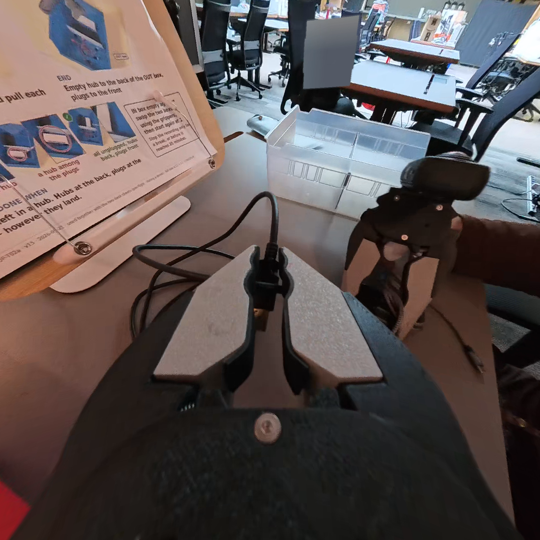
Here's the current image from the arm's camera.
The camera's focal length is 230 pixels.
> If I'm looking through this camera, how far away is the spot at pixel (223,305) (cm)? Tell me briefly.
Estimated at 9 cm.
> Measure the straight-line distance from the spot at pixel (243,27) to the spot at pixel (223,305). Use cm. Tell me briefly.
Close to 400 cm.
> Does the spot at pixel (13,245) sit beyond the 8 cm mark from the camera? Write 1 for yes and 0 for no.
1
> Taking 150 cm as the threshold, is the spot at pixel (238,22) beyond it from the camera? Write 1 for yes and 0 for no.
1
